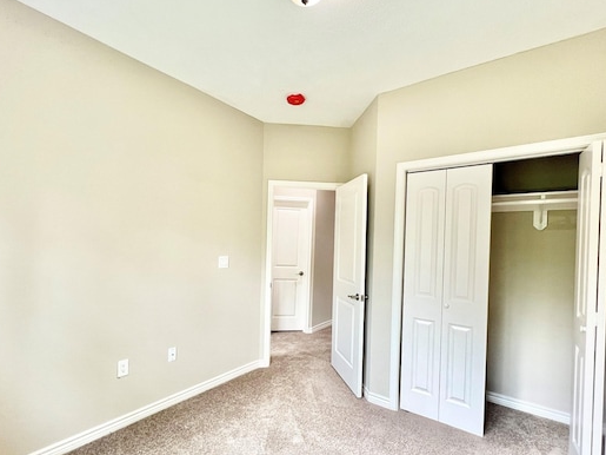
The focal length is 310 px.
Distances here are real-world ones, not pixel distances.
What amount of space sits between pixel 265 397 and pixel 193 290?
1.10 metres

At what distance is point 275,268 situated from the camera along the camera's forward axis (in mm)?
4679

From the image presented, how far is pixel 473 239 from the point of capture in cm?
227

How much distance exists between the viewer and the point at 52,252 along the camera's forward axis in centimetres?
177

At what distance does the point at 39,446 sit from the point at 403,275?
264 cm

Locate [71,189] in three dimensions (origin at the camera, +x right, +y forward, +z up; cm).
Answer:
(-142, 187, 23)

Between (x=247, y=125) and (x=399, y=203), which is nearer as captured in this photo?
(x=399, y=203)

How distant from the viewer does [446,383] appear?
2311 mm

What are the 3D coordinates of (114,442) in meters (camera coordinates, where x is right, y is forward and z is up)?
(-1.23, 1.90, -1.41)

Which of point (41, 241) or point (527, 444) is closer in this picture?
point (41, 241)

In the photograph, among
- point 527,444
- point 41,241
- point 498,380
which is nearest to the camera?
point 41,241

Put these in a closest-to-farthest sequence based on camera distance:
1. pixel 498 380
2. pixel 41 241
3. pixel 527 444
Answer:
pixel 41 241 < pixel 527 444 < pixel 498 380

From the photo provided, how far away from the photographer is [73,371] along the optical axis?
1.84 meters

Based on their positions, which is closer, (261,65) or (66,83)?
(66,83)

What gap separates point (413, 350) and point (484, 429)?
700 mm

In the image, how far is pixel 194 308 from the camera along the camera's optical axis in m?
2.61

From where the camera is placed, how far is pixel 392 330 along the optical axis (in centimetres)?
252

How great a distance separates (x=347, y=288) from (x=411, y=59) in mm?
1888

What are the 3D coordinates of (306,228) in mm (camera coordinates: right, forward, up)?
(45, 4682, -27)

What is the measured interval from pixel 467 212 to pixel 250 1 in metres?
1.90

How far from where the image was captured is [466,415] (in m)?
2.22

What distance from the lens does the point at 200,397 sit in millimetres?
2530

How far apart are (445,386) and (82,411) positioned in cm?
252
